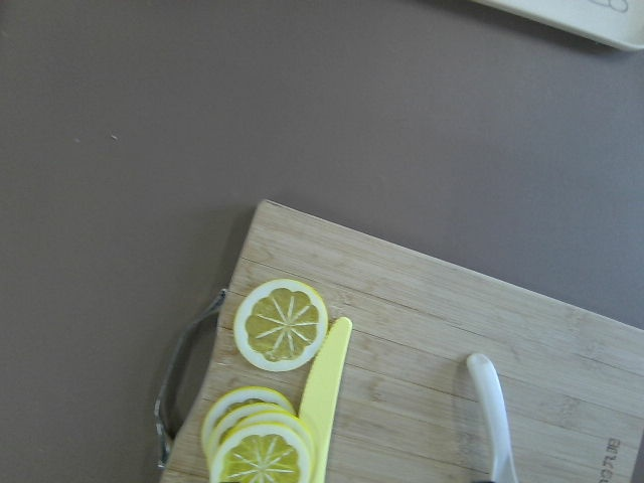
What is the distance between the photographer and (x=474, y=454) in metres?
0.33

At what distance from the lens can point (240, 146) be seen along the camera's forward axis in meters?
0.32

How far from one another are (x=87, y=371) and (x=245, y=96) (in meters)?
0.20

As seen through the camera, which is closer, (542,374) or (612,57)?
(542,374)

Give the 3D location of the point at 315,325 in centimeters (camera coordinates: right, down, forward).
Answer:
(-0.5, 5.2, 30.2)

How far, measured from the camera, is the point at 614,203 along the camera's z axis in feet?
1.23

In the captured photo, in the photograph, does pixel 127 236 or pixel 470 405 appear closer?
pixel 127 236

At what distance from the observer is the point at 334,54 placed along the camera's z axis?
333 millimetres

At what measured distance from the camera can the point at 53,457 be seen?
0.29 metres

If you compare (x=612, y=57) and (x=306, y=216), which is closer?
(x=306, y=216)

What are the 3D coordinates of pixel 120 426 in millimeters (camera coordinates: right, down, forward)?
(-128, 115, 295)

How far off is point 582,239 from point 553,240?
0.084 feet

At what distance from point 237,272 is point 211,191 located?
58mm

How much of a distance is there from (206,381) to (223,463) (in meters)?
0.05

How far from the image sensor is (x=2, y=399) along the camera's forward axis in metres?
0.28

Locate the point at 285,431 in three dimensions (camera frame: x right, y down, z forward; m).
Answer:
(-0.022, 0.113, 0.282)

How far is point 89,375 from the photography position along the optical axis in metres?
0.29

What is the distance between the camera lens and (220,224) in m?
0.31

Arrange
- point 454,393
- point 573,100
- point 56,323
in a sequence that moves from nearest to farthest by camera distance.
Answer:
point 56,323 < point 454,393 < point 573,100

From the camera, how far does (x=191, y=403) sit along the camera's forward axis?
11.98 inches

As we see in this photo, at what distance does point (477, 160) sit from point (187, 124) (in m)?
0.21

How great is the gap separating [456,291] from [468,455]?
11.4 cm

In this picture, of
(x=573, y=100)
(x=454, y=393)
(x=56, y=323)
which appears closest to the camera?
(x=56, y=323)
